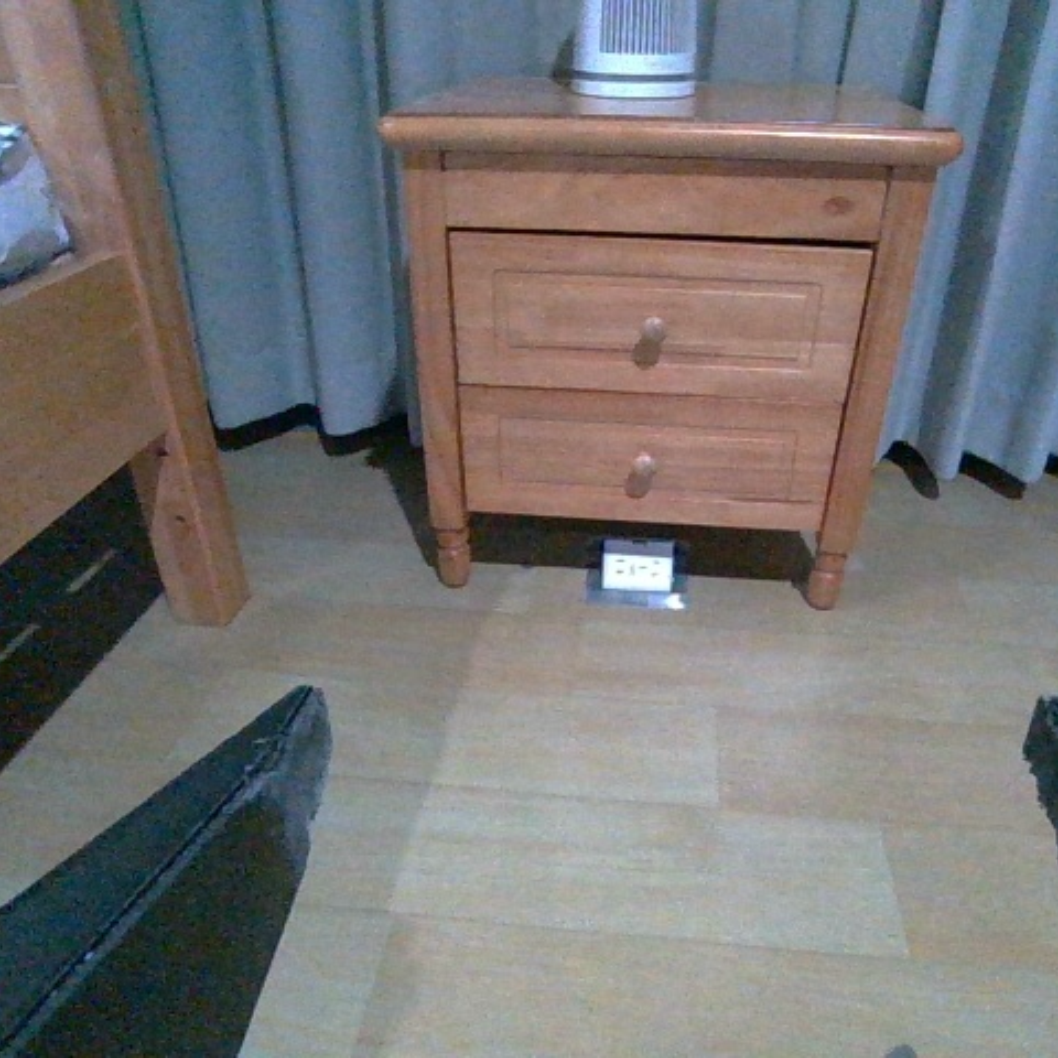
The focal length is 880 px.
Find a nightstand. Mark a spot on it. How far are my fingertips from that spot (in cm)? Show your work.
Where the fingertips would meet: at (673, 727), depth ≈ 10.2 cm
Nightstand: at (664, 287), depth ≈ 80.7 cm
Forward = object depth - fingertip depth = 80.7 - 10.2 = 70.5 cm
Right of the fingertips ≈ 5.3 cm
Down from the fingertips ≈ -25.4 cm
Straight-line distance = √(forward² + right² + down²) = √(70.5² + 5.3² + (-25.4)²) = 75.1 cm
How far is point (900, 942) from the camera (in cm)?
64.0
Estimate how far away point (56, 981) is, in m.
0.060
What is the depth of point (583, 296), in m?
0.816
